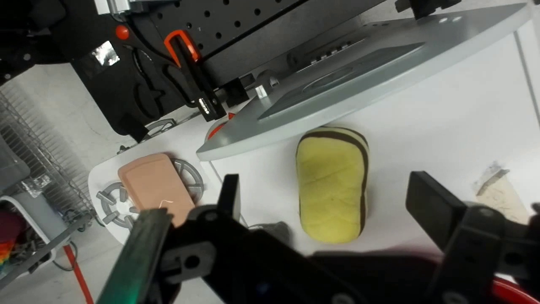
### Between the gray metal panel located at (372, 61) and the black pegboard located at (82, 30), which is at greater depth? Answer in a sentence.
The black pegboard lies farther out.

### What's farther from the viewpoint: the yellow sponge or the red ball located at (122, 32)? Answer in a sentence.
The red ball is further away.

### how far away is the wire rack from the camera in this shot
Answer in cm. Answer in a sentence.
The wire rack sits about 122 cm away.

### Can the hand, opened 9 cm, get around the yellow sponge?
Yes.

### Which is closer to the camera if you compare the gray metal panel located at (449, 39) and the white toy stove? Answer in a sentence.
The gray metal panel is closer.

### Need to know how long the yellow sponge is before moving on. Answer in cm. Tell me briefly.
Roughly 8 cm.

